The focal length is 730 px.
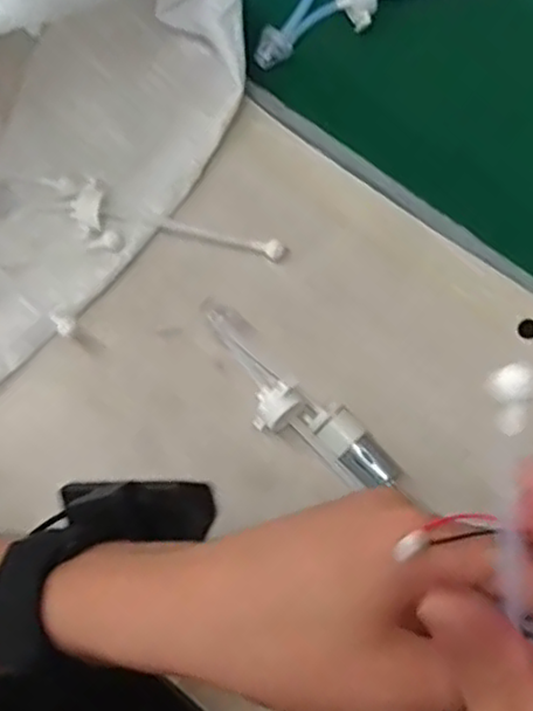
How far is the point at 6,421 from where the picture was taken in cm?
48.6

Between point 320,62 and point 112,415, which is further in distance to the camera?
point 320,62

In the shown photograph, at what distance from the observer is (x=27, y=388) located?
0.49m

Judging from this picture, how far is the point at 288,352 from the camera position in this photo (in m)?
0.48

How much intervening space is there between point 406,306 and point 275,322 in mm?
87

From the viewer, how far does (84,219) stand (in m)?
0.50

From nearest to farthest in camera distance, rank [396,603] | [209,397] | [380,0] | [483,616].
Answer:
1. [483,616]
2. [396,603]
3. [209,397]
4. [380,0]

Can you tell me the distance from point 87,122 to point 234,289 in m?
0.18

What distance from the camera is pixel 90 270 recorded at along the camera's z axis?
503 mm

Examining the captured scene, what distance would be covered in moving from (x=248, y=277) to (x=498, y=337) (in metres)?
0.17

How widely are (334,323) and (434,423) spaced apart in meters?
0.09

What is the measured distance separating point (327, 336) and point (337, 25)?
9.45 inches

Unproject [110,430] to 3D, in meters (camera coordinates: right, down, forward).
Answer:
(-0.100, 0.049, 0.473)

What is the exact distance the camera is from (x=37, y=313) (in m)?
0.49

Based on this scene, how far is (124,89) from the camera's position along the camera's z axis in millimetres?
546

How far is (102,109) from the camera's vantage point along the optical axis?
1.798 feet

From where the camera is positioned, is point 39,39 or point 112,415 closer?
point 112,415

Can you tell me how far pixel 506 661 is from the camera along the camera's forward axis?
195 mm

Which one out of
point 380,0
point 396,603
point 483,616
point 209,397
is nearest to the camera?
point 483,616

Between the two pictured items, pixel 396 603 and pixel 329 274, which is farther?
pixel 329 274

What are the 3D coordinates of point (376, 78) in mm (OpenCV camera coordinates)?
(86, -212, 576)

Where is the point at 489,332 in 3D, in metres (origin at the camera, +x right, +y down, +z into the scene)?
(0.146, -0.014, 0.474)

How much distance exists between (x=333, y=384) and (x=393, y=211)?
0.12 m
